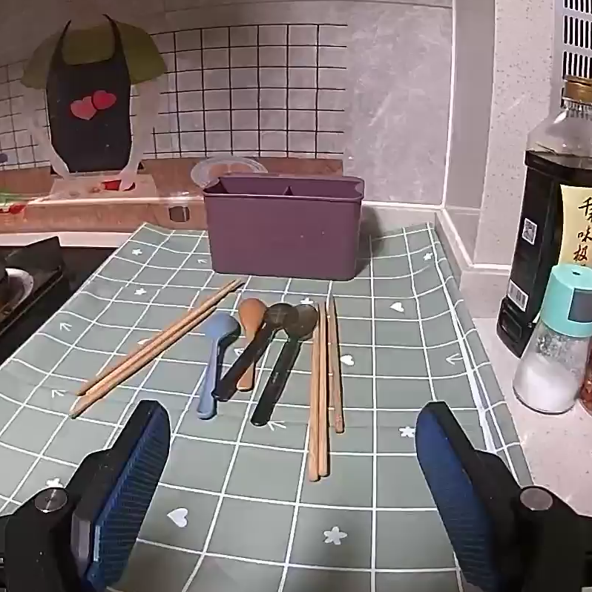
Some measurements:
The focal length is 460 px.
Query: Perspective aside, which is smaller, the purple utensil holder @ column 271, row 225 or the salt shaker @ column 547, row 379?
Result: The salt shaker
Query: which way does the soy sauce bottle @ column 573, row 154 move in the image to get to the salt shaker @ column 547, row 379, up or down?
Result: Down
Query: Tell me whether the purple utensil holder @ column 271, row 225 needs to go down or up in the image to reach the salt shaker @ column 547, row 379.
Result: Down
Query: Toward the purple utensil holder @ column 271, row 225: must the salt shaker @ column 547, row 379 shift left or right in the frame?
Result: Left
